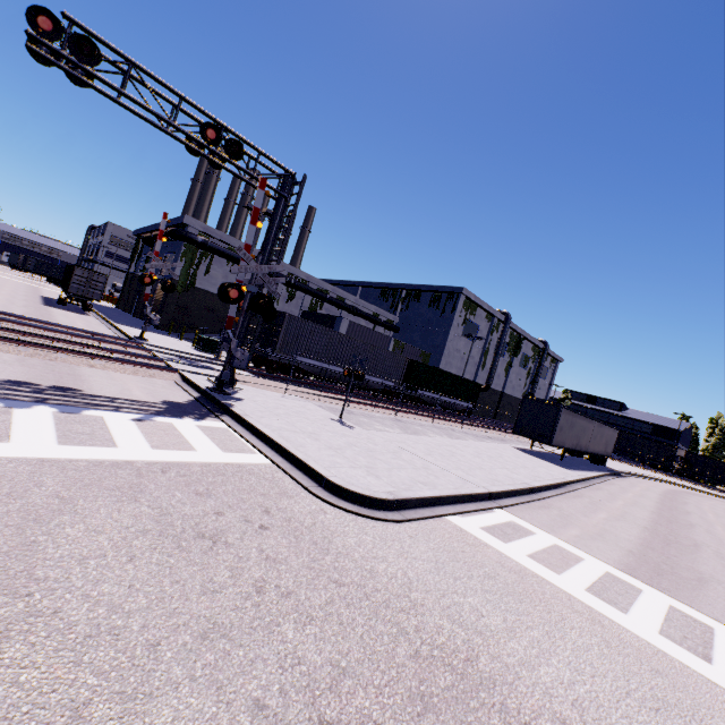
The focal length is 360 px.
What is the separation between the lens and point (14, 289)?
106 feet

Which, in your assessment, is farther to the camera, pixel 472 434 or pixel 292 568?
pixel 472 434

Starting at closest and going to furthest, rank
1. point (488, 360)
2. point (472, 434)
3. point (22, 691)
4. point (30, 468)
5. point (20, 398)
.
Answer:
point (22, 691), point (30, 468), point (20, 398), point (472, 434), point (488, 360)

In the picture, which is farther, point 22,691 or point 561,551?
point 561,551

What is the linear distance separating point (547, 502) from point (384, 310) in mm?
41119

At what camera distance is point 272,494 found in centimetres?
646

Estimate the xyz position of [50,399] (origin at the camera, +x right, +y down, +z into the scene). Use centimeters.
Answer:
(-672, 79, 781)

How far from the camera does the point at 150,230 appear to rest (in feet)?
135

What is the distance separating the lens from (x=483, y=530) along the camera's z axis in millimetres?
7863

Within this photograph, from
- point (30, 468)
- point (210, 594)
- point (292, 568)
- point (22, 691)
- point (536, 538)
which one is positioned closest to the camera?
point (22, 691)

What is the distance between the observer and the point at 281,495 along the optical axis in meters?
6.52

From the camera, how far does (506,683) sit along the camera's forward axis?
3697 millimetres

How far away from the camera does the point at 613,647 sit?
4.93 meters

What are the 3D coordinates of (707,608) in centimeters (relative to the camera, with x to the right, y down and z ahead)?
(694, 496, 730)

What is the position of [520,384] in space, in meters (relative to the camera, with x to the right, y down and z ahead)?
(28.66, 4.01, 65.75)

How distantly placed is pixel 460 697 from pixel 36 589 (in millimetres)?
3897

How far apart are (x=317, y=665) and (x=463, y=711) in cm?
136

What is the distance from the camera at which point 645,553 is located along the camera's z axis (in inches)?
389

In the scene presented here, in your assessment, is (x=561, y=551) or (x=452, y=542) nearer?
(x=452, y=542)

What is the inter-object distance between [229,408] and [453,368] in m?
42.6

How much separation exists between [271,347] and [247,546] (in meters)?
18.8

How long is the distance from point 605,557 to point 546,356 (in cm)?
6979

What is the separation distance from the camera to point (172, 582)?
3680 mm
